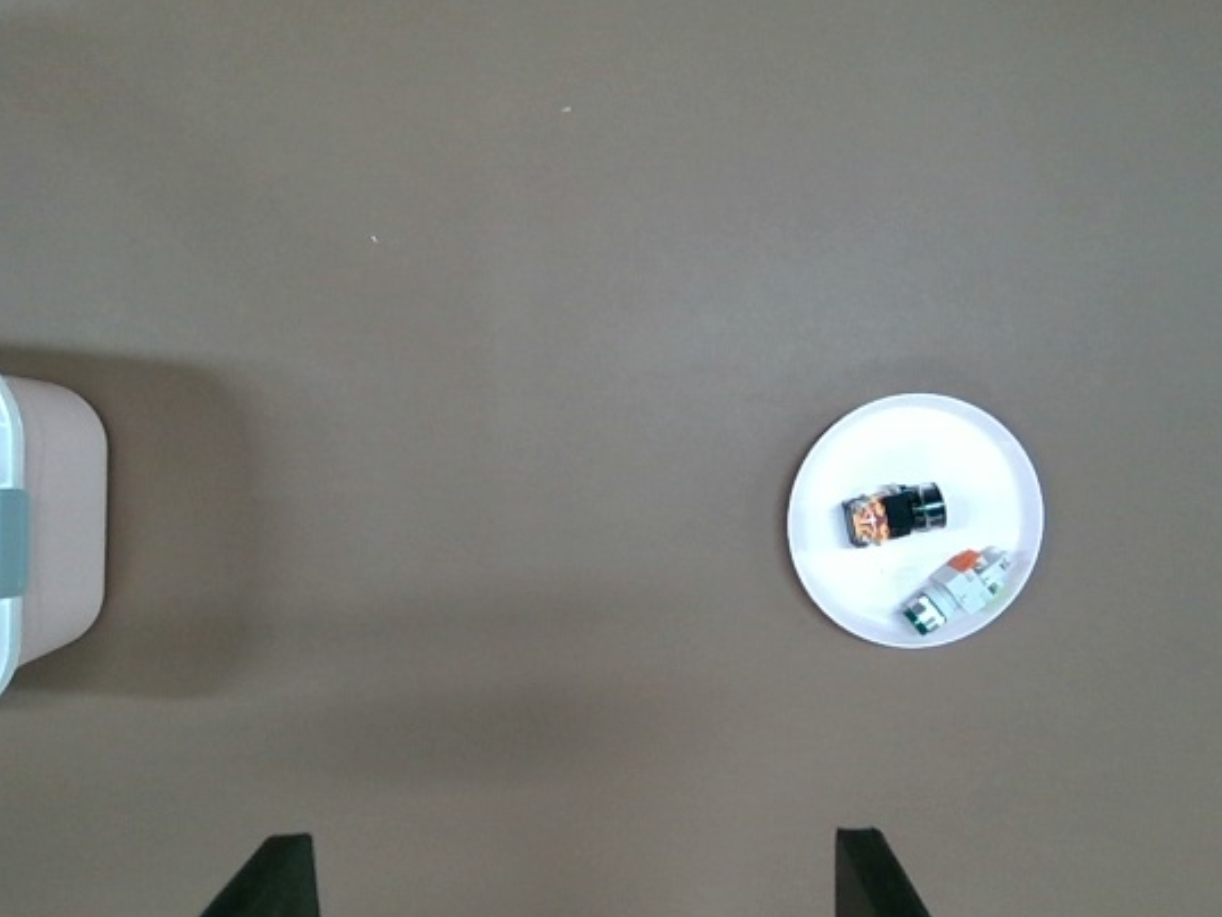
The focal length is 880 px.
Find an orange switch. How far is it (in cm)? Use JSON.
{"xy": [963, 590], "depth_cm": 62.2}
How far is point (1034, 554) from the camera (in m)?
0.635
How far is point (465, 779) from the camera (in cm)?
67.7
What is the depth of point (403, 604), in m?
0.665
